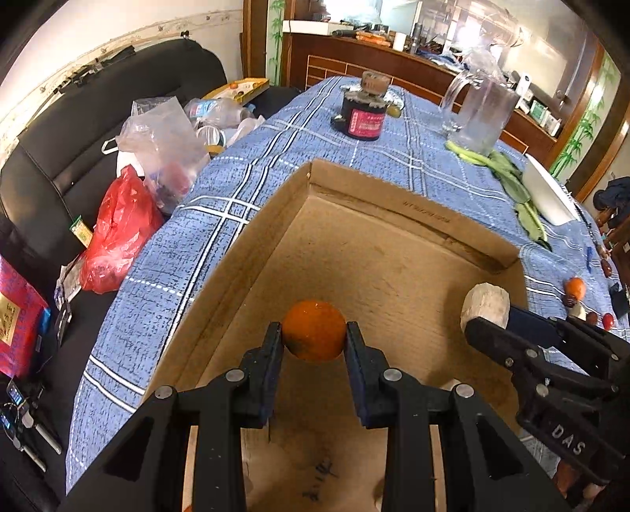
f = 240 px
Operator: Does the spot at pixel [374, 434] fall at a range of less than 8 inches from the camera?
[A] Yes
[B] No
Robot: [A] Yes
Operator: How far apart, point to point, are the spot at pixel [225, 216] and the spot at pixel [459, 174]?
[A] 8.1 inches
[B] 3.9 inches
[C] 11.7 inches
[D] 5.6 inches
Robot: [C] 11.7 inches
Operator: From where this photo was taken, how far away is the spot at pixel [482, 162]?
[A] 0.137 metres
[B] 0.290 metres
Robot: [B] 0.290 metres
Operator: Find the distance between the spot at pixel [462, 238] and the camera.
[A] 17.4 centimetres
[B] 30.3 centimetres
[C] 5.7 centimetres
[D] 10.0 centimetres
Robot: [A] 17.4 centimetres
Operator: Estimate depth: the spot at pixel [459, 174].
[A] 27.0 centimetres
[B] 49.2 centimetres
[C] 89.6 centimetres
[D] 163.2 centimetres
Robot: [A] 27.0 centimetres
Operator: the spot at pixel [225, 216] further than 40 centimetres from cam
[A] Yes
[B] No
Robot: [B] No
